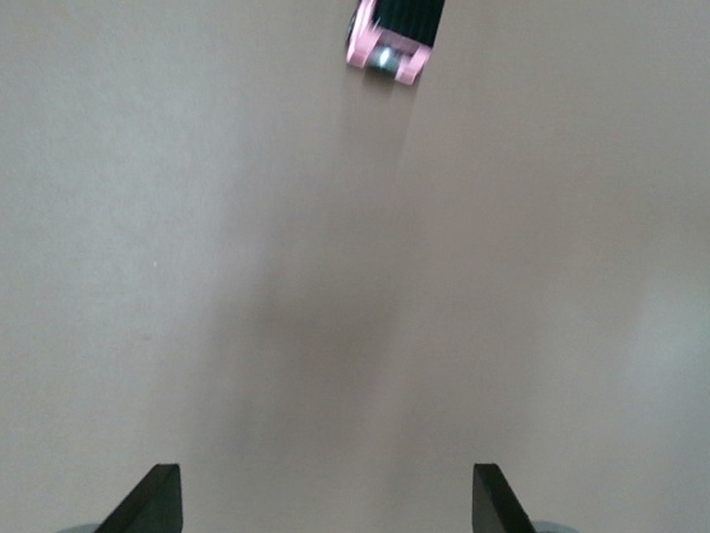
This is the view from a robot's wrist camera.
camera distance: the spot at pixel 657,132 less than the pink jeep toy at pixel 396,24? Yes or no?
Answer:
no
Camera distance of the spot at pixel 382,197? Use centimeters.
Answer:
Its depth is about 35.8cm.
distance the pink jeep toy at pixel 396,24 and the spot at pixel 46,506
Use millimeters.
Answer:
It comes to 369mm.
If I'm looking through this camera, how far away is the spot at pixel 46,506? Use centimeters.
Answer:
Depth: 31.1cm.
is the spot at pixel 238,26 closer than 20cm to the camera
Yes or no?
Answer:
no
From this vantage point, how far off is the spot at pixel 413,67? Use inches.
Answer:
Depth: 13.1in.
